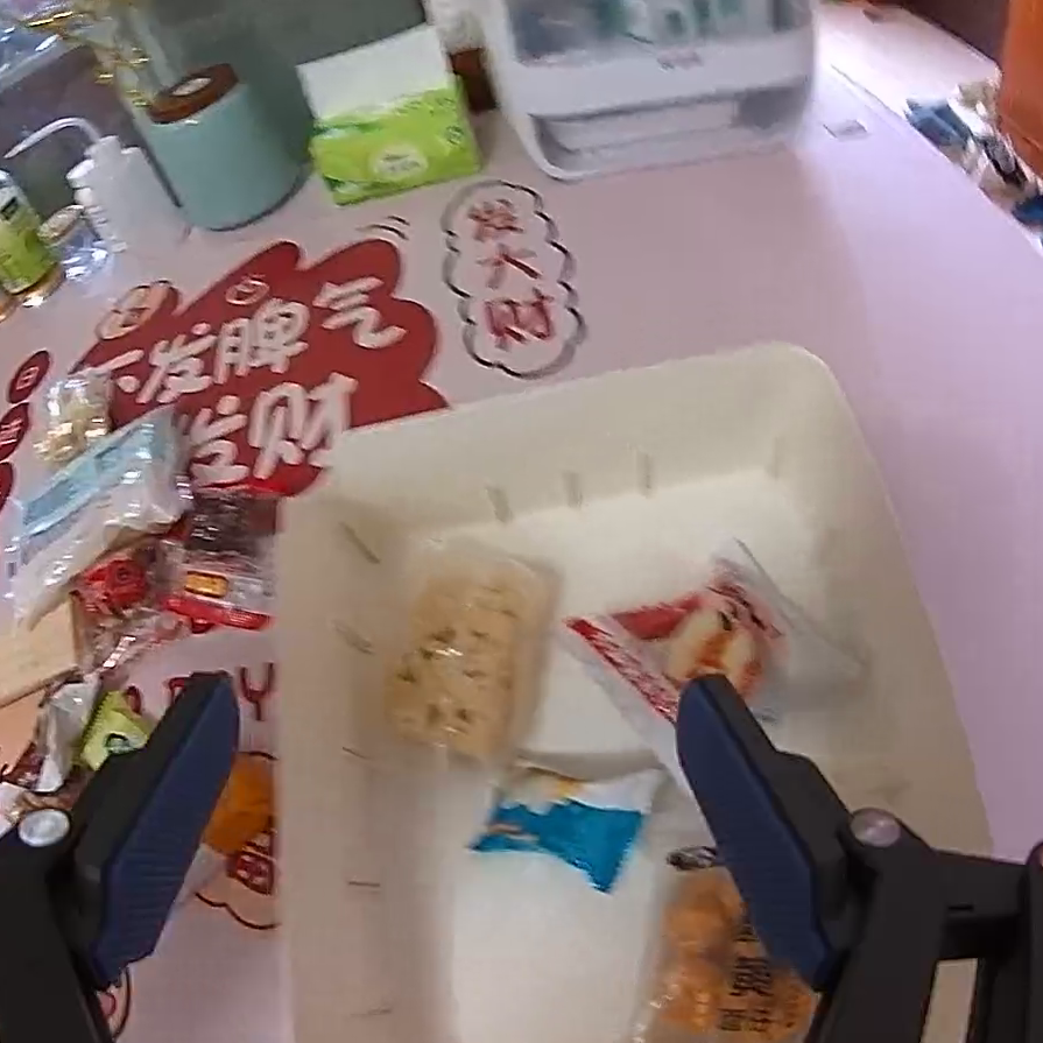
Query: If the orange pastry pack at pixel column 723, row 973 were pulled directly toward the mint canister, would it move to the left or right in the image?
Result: Left.
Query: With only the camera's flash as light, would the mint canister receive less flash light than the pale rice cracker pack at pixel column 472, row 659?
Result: Yes.
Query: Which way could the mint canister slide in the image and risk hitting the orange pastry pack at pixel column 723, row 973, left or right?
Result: Right.
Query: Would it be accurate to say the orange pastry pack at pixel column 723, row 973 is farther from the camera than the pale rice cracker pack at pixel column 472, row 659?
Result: No.
